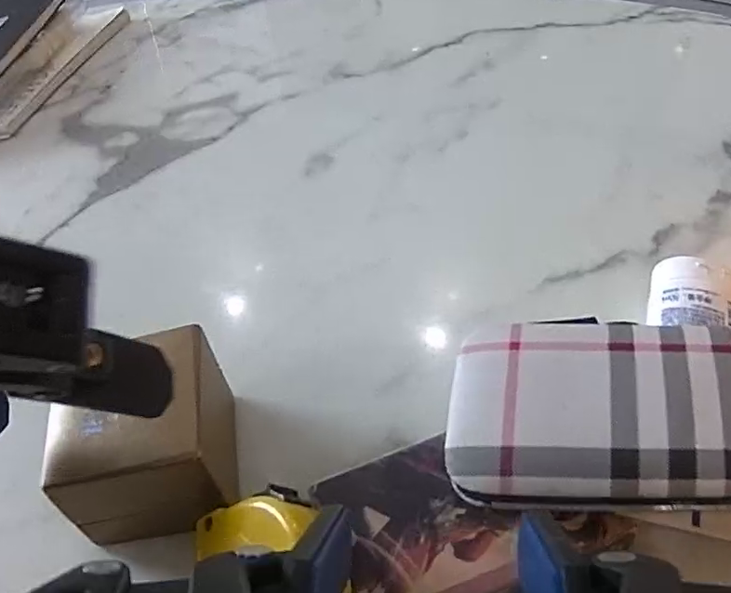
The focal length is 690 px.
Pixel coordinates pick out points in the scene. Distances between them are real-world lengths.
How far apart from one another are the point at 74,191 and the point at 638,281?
1.061 feet

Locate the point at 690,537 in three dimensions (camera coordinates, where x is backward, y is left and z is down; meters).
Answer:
(-0.192, -0.101, 0.075)

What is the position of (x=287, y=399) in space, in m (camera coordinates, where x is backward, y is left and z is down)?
(-0.263, 0.030, 0.039)

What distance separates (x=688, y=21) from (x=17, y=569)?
0.538m

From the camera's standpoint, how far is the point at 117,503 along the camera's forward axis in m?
0.208

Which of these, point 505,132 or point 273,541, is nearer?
point 273,541

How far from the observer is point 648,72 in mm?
404

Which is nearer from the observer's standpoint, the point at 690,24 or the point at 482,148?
the point at 482,148

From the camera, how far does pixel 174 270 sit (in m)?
0.328

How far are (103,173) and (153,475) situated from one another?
26.4 centimetres

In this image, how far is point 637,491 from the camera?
0.170 m

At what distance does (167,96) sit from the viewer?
1.539 feet

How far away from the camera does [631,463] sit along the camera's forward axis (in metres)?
0.172

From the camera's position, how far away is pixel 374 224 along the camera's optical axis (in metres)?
0.329

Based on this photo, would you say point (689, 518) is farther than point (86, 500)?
No

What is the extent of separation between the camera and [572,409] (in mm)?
187

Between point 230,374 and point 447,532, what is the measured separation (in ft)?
0.401

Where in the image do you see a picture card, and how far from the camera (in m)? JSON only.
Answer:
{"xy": [439, 551], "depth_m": 0.186}
